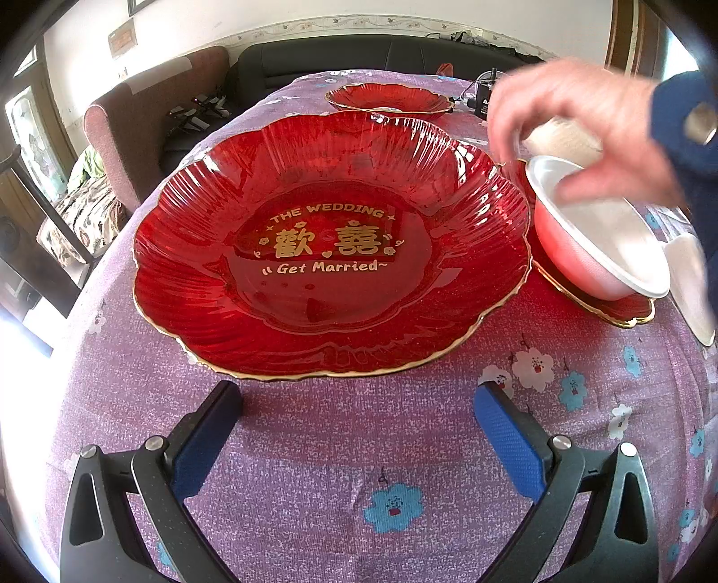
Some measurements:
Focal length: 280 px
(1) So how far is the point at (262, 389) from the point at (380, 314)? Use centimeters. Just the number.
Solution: 6.5
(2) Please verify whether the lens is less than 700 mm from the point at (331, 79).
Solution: Yes
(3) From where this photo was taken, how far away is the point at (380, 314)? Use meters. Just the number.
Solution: 0.133
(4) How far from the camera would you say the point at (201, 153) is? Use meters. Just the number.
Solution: 0.227
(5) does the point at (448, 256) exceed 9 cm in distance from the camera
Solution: Yes
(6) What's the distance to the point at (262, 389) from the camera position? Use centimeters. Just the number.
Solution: 11.2
